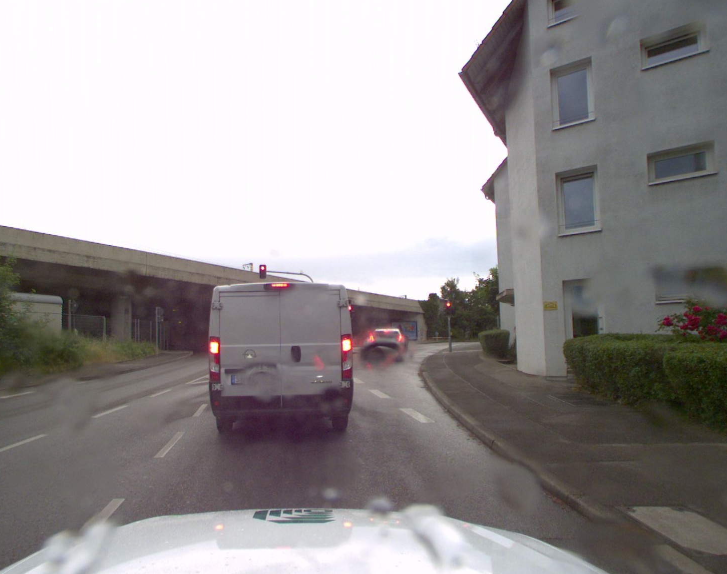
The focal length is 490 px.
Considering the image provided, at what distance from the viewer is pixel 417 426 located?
7.59m

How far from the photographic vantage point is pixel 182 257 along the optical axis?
36137 mm

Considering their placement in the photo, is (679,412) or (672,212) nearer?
(679,412)

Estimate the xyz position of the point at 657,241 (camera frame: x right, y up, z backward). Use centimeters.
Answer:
(650, 94, -1238)

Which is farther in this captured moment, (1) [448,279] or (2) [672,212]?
(1) [448,279]

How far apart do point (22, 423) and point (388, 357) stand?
1933 cm

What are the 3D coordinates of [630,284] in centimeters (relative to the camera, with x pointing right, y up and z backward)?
(604, -1, -1250)

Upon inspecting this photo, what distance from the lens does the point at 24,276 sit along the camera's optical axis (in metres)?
28.2

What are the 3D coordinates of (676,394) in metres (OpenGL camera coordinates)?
(4.22, -1.50, -7.40)

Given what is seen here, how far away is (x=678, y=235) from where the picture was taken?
12.2 m

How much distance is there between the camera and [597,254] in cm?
1290

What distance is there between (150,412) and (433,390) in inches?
254

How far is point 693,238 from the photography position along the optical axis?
39.7ft

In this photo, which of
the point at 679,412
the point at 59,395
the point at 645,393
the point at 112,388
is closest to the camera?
the point at 679,412

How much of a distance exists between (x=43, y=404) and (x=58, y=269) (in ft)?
79.5

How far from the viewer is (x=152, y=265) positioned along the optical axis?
33.8 m

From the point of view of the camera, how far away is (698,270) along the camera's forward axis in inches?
480

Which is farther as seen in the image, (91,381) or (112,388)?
(91,381)

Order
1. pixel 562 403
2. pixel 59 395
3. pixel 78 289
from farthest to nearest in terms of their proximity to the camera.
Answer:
pixel 78 289
pixel 59 395
pixel 562 403

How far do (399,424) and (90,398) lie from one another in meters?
7.71

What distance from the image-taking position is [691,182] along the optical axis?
1226 cm

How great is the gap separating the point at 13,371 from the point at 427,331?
63.9 metres

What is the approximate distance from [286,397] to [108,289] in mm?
32037
